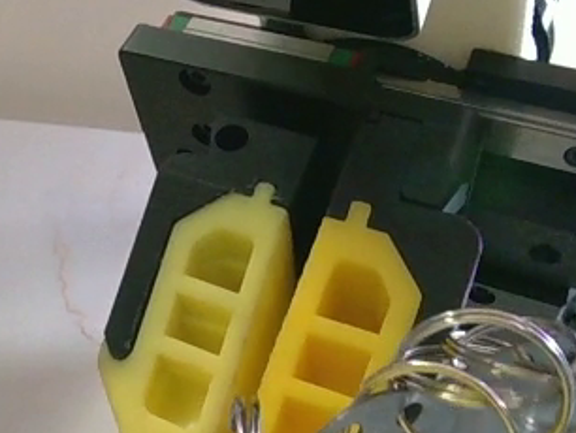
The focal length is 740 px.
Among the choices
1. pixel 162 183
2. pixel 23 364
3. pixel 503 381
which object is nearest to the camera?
pixel 503 381

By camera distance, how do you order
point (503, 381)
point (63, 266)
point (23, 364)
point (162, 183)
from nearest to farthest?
point (503, 381), point (162, 183), point (23, 364), point (63, 266)

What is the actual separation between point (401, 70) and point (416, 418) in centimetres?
6.1

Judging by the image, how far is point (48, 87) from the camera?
2.541 ft

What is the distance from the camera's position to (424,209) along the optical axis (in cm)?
12.2

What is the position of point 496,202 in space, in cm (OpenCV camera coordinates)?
(3.9, -0.3, 14.2)

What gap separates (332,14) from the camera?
0.12 m

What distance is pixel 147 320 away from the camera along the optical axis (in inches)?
4.89

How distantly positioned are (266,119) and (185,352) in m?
0.05

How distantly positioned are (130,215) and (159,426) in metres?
0.45

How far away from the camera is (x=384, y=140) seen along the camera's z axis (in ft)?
0.42

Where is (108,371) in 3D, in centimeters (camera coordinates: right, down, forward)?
(-3.1, 2.6, 12.3)

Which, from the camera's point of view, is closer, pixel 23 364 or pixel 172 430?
pixel 172 430

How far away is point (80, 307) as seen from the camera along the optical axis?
452 mm

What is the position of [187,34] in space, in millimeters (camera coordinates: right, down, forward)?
(-19, -34, 141)

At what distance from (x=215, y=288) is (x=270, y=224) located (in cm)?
1.4

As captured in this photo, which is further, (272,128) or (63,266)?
(63,266)

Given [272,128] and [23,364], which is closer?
[272,128]

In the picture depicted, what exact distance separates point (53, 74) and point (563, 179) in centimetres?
70.7

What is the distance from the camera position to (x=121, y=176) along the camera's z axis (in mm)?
608

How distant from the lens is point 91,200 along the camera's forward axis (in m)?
0.57

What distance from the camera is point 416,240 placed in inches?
4.73
